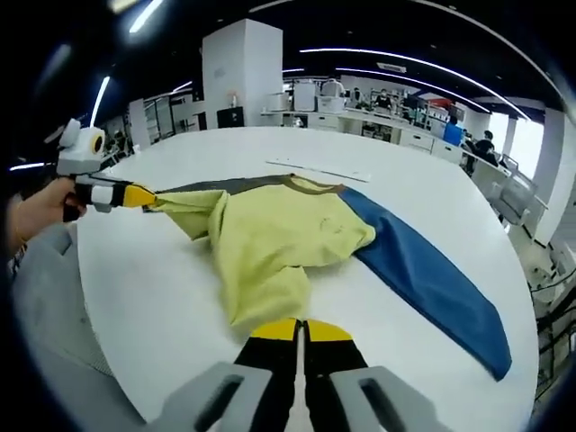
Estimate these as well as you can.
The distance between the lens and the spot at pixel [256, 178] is 43 centimeters.
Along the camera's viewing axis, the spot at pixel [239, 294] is 17 centimeters out.
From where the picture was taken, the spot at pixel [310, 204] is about 33 centimeters away.
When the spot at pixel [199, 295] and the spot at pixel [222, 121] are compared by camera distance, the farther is the spot at pixel [222, 121].
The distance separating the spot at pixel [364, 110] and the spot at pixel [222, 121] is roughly 376 centimeters.
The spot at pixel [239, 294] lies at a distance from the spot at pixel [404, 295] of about 18 centimeters.
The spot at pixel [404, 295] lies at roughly 19 centimeters from the camera.
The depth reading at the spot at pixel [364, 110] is 408 centimeters.
